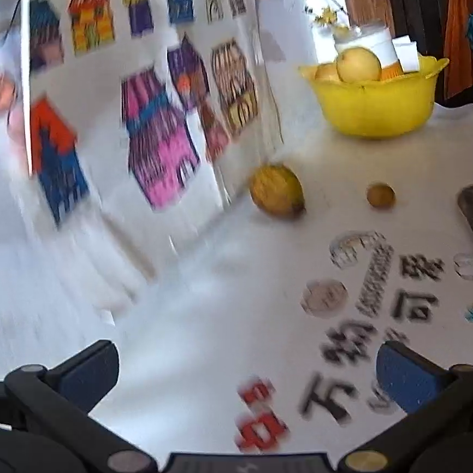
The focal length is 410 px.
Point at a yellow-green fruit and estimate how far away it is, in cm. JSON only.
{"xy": [277, 190], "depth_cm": 40.2}
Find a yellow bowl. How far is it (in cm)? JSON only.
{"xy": [375, 102], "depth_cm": 47.9}
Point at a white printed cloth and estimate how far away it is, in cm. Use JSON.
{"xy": [189, 283], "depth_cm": 36.0}
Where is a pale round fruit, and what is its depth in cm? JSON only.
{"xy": [359, 64], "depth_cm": 44.4}
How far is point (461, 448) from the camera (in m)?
0.056
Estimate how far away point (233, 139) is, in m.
0.411
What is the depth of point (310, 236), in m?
0.385
